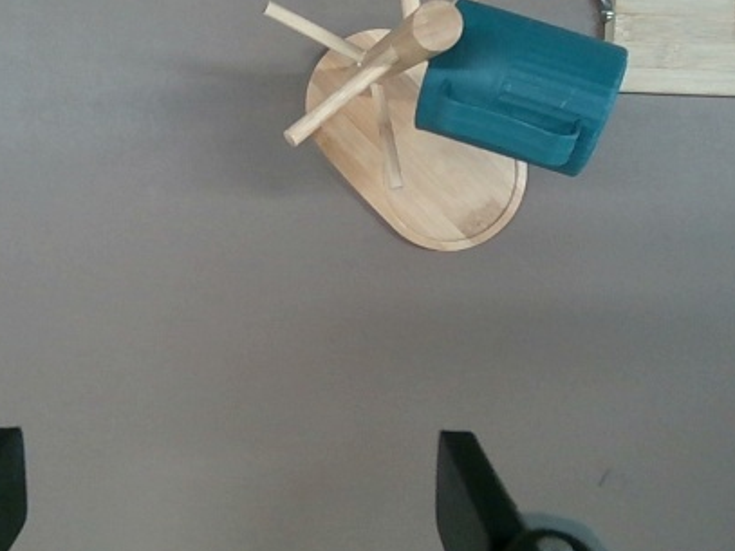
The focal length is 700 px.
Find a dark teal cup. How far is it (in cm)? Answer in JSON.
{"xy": [524, 91], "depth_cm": 36.2}
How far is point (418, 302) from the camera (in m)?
0.636
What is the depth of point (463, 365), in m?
0.642
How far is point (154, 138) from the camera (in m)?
0.619
